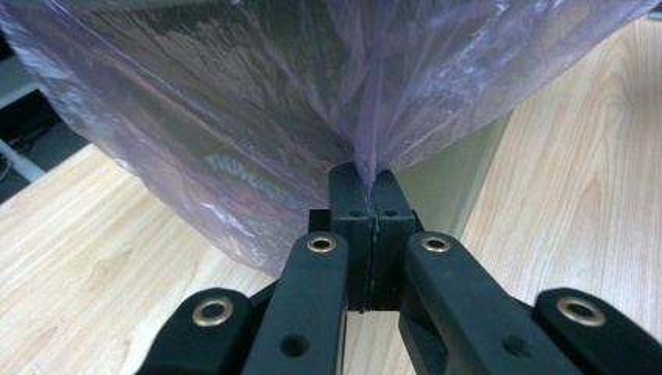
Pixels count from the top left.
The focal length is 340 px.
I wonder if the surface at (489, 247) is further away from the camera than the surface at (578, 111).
No
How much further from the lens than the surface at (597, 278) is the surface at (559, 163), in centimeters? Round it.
6 centimetres
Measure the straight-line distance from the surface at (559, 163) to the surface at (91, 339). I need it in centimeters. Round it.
36 centimetres
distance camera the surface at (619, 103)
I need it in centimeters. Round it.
30 centimetres
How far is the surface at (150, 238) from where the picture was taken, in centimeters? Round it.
28 centimetres
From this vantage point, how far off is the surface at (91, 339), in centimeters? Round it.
22 centimetres
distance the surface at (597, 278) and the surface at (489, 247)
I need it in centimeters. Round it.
6 centimetres
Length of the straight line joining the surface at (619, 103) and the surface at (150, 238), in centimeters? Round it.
42 centimetres
